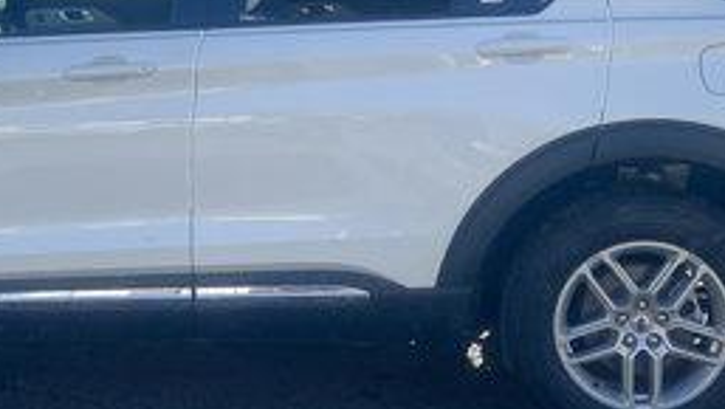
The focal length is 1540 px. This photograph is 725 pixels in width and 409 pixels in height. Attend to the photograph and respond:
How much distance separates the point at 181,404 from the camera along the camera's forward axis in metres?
5.19

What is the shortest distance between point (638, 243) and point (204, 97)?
1387 millimetres

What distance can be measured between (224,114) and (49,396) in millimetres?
1307

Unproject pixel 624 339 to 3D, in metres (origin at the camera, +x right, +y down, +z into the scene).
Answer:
(0.79, 0.41, 4.85)

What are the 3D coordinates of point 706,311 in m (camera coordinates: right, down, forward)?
(1.05, 0.33, 4.92)

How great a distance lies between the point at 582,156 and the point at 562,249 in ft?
0.95

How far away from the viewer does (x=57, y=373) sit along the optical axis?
545cm

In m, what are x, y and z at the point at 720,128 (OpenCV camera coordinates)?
(1.07, -0.23, 4.76)

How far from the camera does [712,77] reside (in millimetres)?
4753

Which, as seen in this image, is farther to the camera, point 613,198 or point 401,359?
point 401,359

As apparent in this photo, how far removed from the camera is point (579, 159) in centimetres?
471

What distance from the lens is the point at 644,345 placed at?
486 centimetres

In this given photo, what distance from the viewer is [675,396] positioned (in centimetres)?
489

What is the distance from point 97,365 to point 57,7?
1.31 metres

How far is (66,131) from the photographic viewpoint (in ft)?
14.9

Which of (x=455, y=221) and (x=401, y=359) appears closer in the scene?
(x=455, y=221)

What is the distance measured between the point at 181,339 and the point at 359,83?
3.17 feet

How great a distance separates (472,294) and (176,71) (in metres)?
1.13

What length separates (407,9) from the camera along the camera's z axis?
15.6 ft

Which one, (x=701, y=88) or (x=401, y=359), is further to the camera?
(x=401, y=359)

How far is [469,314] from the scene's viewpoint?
4836mm
